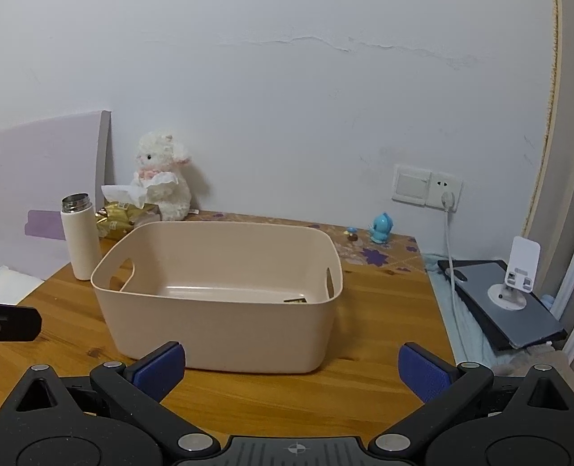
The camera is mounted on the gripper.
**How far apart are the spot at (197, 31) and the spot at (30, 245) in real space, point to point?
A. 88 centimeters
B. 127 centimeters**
A.

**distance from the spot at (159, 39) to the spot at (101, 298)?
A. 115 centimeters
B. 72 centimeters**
B.

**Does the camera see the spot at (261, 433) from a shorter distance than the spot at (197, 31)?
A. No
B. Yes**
B.

